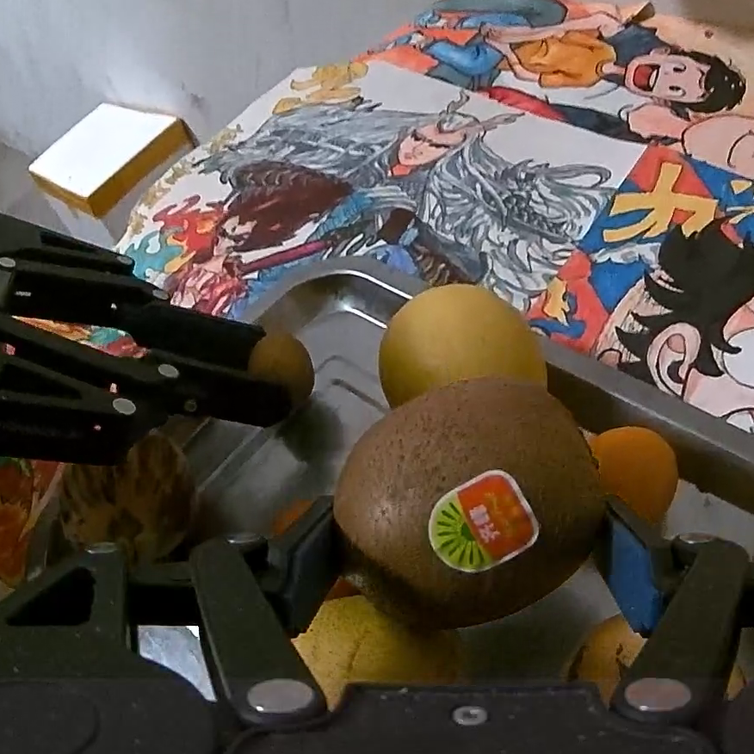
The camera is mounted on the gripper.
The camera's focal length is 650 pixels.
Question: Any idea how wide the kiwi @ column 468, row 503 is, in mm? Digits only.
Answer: 52

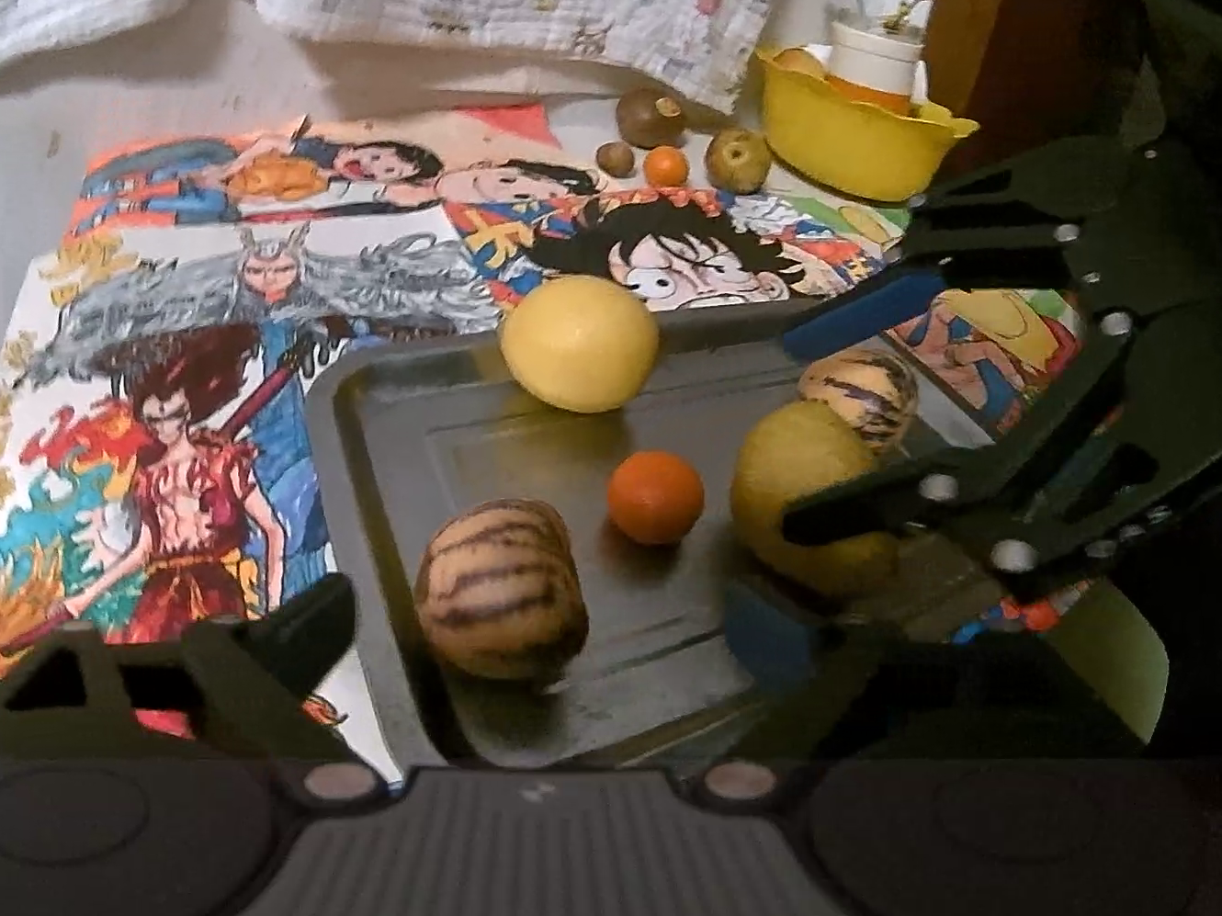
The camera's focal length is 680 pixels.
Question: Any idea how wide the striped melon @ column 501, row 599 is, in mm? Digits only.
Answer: 43

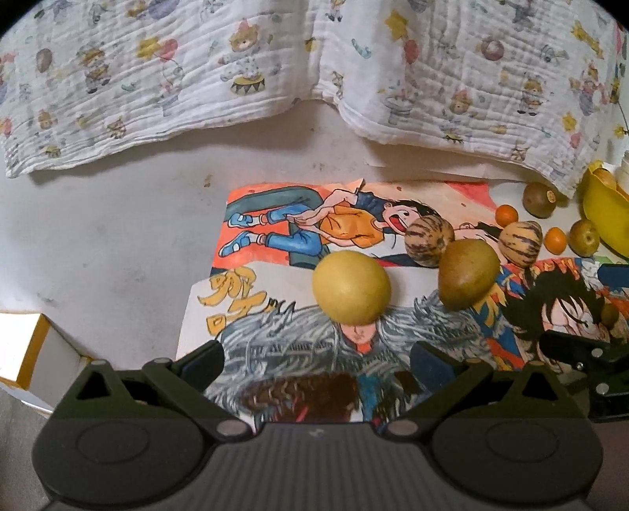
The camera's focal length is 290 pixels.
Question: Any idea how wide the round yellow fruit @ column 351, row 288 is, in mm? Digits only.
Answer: 62

